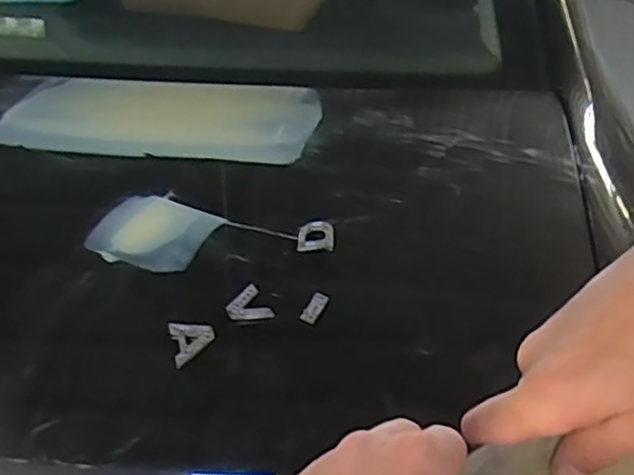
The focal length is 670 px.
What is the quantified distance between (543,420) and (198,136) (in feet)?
1.181

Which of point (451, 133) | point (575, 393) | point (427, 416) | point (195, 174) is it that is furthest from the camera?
point (451, 133)

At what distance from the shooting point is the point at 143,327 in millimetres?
373

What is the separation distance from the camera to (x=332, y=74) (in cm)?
63.0

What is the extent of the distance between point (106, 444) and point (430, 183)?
0.978 ft

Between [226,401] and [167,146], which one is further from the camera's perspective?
[167,146]

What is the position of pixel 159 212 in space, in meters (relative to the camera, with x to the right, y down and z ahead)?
(-0.108, -0.017, 0.455)

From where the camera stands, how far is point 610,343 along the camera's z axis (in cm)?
26.5

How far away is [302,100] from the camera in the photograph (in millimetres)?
599

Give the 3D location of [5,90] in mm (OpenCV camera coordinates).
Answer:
(-277, -130, 592)

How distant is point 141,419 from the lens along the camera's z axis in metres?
0.331

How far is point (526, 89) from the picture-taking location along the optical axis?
2.142 feet

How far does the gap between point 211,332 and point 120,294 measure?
6.2 cm

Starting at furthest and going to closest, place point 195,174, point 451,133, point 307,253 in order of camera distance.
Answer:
1. point 451,133
2. point 195,174
3. point 307,253

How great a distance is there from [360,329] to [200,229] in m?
0.133

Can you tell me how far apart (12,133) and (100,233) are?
0.540 ft

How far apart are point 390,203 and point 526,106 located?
0.215m

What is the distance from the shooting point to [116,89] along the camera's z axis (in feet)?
1.982

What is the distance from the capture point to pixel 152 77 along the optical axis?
621 mm

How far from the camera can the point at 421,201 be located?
48.8 cm

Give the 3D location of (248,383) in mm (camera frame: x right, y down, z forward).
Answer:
(-35, 76, 348)

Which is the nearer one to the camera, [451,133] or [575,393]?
[575,393]

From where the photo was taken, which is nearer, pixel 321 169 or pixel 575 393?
pixel 575 393
